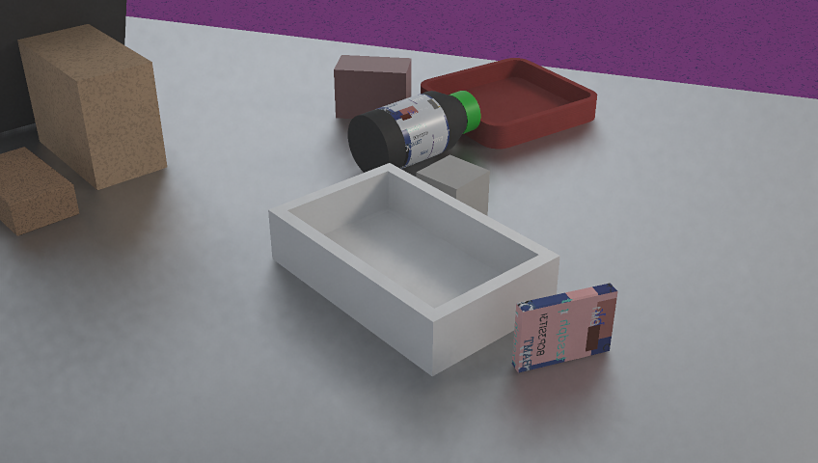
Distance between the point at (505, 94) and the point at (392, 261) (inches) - 10.6 inches
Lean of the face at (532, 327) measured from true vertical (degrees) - 0 degrees
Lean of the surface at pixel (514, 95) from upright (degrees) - 90 degrees
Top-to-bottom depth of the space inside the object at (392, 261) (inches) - 1.0 inches
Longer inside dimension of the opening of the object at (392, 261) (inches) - 5.0 inches
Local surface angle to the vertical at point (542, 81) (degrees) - 1 degree
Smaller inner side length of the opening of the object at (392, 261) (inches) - 3.0 inches
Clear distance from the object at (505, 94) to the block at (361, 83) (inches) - 0.3 inches
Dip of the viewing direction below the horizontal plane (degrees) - 31 degrees
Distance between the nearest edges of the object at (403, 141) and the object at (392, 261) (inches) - 1.1 inches
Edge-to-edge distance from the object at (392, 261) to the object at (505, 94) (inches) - 4.5 inches
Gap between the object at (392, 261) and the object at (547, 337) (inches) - 0.8 inches
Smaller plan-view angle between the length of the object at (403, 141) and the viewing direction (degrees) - 49 degrees
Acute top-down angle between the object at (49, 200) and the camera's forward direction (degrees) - 42 degrees
